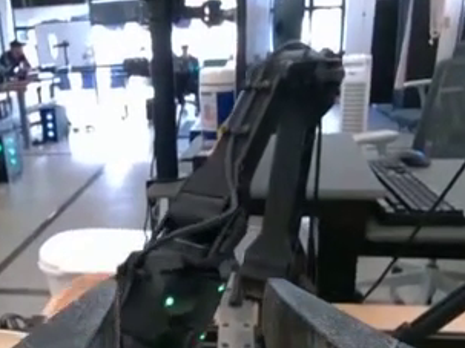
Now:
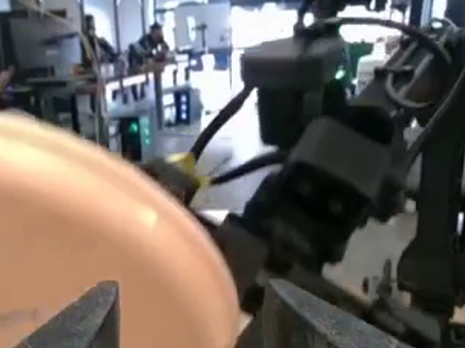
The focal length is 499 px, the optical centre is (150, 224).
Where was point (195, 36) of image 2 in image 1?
[57, 53]
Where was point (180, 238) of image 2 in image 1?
moved
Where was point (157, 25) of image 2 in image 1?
[17, 42]
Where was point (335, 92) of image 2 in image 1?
moved
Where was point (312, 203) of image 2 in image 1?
moved
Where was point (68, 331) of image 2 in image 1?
on the gripper
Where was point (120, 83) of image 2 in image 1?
out of view
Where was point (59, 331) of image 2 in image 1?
on the gripper
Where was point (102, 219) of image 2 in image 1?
moved
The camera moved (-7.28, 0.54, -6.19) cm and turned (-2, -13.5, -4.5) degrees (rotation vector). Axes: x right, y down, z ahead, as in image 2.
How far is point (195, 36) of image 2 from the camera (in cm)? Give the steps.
Same point in image 1: (57, 53)
Lens distortion: small
Without the rotation = (57, 53) rotated by (2, 13.5, 4.5) degrees = (189, 33)
Disparity in x = 189 − 195 = -6 px, too small to triangulate
Depth by eye ≈ 509.3 cm
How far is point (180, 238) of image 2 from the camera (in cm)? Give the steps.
Same point in image 1: it moved, so can't triangulate
Depth by eye ≈ 18.7 cm
